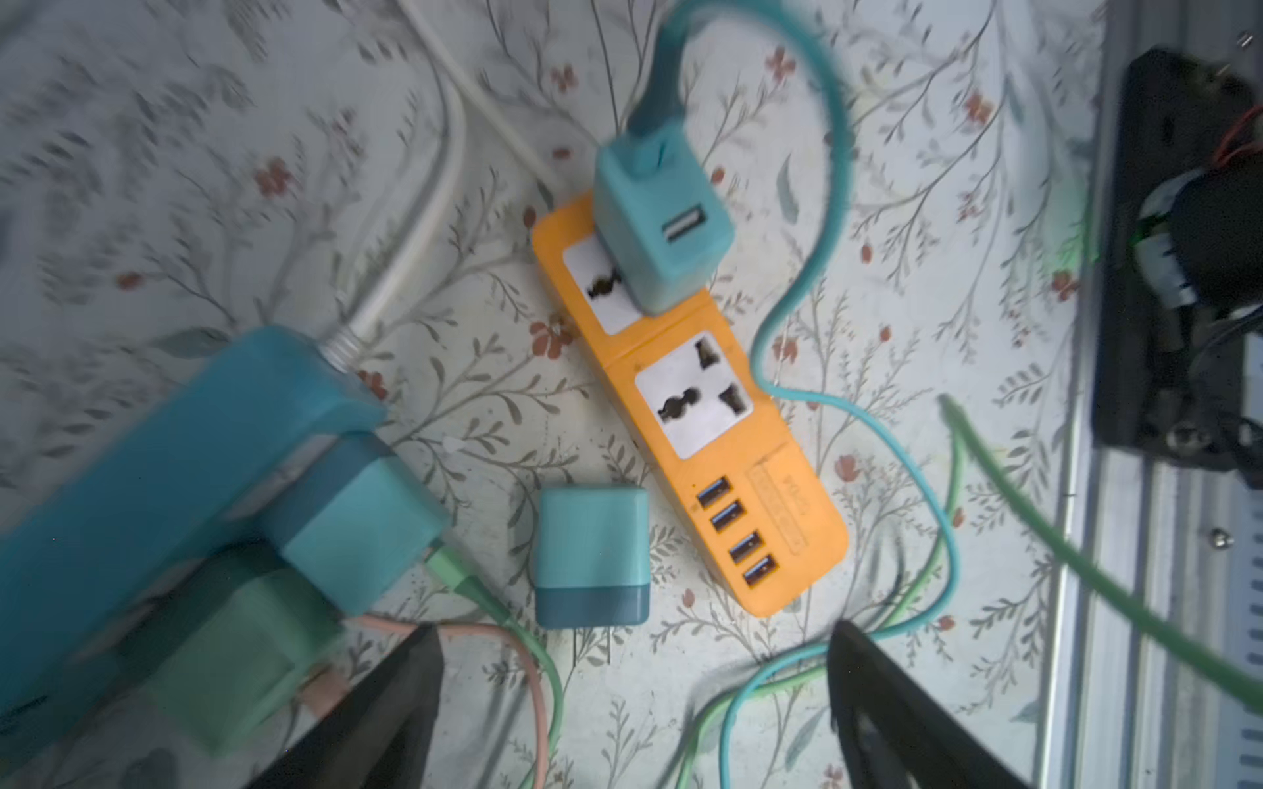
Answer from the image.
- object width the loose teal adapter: 4.2 cm
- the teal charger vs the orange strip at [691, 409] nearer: The teal charger
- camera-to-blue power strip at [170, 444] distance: 12.1 cm
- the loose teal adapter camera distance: 15.5 cm
